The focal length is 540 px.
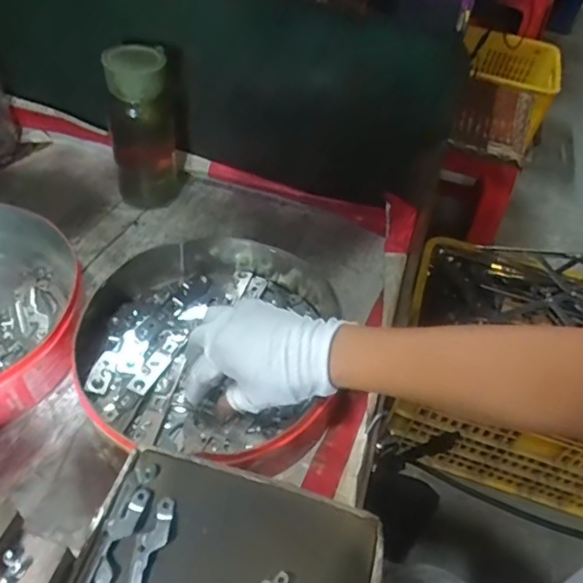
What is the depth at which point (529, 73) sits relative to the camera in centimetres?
185.7

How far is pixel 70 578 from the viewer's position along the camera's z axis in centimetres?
33.4

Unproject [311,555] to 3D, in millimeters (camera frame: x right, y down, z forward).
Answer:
(13, 174, 354)

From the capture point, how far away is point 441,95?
1.158 m

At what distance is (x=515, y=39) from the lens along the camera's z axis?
1.774 metres

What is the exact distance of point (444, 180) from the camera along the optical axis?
148.8 cm

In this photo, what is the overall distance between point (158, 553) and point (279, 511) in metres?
0.083

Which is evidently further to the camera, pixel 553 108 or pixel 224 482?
pixel 553 108

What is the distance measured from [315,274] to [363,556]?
0.926 ft

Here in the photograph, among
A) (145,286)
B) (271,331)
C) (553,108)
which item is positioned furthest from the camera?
(553,108)

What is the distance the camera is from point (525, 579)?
97.7 centimetres

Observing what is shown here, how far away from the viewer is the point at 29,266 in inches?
23.10

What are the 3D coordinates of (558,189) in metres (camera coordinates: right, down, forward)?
(1.006, -0.385, 2.023)

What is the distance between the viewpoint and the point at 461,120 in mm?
1243

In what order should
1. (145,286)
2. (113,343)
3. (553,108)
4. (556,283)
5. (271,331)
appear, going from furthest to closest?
(553,108) > (556,283) > (145,286) > (113,343) > (271,331)

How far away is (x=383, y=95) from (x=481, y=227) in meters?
1.280

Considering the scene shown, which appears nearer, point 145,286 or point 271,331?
point 271,331

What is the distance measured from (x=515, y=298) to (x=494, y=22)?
991mm

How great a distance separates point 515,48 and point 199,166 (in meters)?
1.617

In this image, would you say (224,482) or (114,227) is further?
(114,227)

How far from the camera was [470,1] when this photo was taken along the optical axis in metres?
1.163

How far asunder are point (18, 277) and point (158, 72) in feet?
0.868

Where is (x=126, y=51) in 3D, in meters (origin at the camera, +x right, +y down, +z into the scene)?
(-0.173, -0.251, 0.563)
